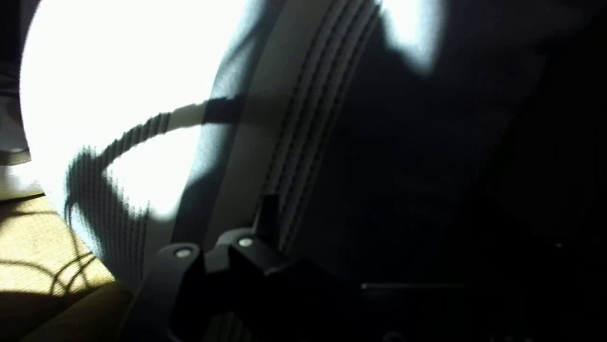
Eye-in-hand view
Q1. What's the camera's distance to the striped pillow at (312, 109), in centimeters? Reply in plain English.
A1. That's 18.1 cm.

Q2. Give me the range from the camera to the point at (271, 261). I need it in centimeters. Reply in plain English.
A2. It's 10.3 cm away.

